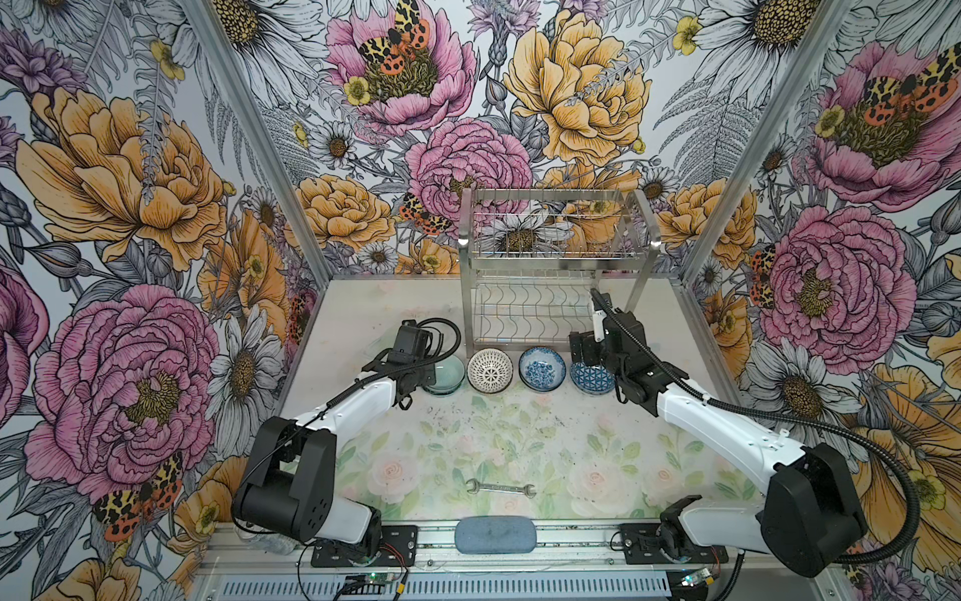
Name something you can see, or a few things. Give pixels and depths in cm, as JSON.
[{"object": "white maroon triangle bowl", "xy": [490, 371], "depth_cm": 97.4}, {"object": "blue floral porcelain bowl", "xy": [542, 368], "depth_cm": 98.0}, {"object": "aluminium front rail", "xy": [561, 548], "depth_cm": 76.9}, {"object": "blue grey oval sponge", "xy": [473, 535], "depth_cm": 74.0}, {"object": "steel open-end wrench", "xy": [476, 486], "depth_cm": 82.1}]
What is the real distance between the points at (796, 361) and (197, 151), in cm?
130.9
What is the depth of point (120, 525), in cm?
57.5
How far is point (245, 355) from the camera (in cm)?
86.6
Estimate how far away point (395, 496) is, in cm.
81.1
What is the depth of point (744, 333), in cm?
101.5
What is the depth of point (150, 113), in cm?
62.2
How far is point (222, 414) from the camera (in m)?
0.792
